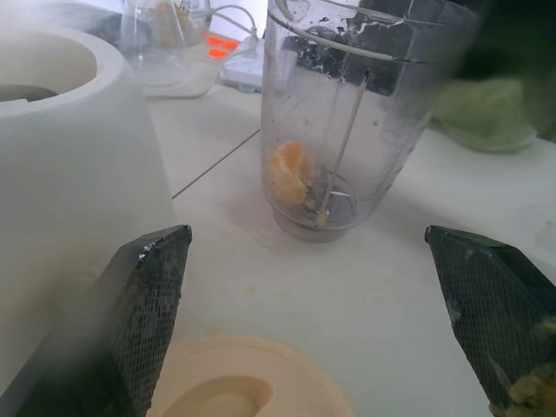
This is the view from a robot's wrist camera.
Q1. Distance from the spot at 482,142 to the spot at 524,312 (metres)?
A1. 0.489 m

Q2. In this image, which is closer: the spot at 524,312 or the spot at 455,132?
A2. the spot at 524,312

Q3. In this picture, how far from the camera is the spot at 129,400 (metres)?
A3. 0.061 m

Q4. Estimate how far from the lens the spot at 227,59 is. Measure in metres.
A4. 0.508 m

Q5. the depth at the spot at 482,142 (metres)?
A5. 0.472 m

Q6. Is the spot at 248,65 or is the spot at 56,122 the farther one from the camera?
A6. the spot at 248,65

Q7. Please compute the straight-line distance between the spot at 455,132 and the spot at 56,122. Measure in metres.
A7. 0.512 m

